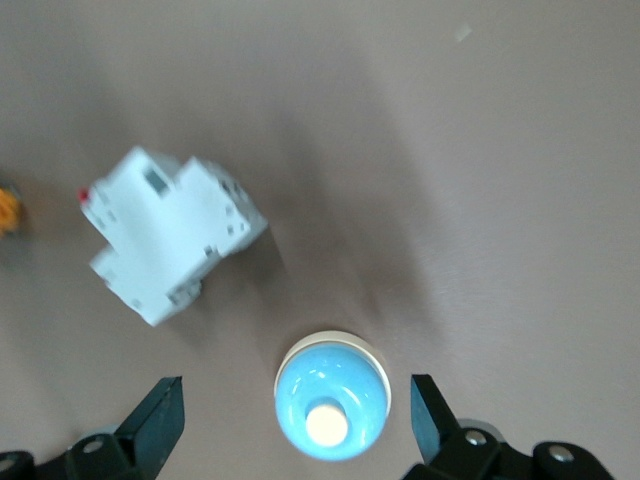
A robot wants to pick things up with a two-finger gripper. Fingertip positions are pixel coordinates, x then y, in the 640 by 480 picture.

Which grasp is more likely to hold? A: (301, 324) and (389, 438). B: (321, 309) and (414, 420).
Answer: A

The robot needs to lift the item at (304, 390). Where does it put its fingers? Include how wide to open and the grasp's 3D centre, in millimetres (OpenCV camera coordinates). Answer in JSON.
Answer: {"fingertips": [[261, 374], [407, 403]], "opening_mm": 81, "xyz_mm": [6, 80, 211]}

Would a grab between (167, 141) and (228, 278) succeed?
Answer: Yes

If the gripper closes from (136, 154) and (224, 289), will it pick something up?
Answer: Yes

